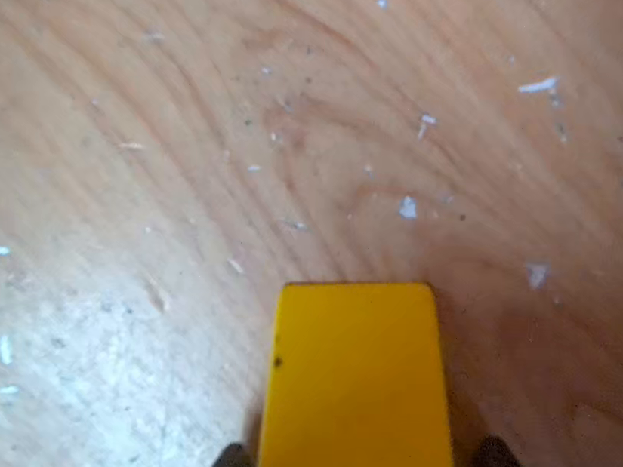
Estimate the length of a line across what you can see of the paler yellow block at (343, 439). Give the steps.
Real span ≈ 2.9 cm
Opposite edges: (261, 440), (450, 438)
Span in the image = √((450 - 261)² + (440 - 438)²) = 189 px
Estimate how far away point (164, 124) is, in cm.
9.7
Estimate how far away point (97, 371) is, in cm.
10.1
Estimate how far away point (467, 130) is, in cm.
9.6
